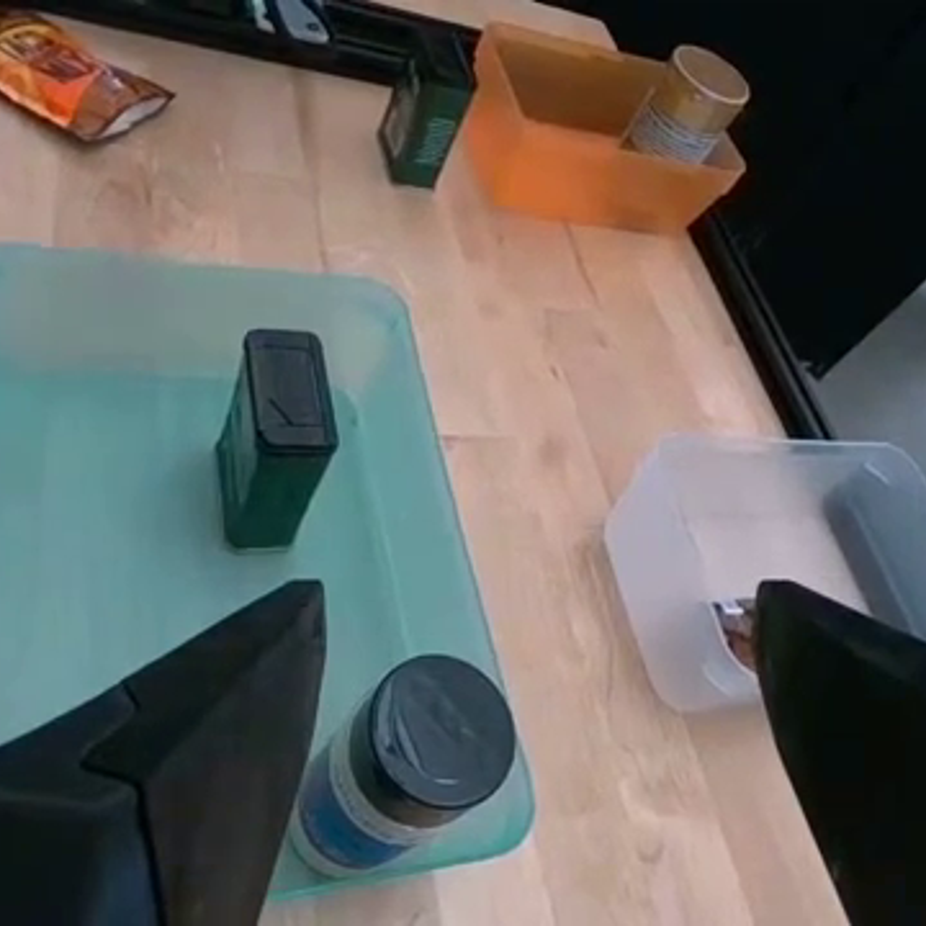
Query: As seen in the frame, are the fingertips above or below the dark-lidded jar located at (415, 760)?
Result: above
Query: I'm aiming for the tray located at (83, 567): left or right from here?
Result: left
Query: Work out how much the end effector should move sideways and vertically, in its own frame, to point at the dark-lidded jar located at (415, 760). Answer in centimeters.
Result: left: 2.2, down: 9.8
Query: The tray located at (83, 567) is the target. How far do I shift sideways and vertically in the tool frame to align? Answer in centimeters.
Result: left: 16.3, down: 10.1
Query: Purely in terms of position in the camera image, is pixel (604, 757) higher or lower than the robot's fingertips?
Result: lower
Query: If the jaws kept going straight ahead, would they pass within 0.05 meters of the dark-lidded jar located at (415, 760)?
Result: no
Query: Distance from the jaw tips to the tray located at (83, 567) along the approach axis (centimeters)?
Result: 20.4
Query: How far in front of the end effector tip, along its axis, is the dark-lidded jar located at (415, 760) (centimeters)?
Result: 8.7
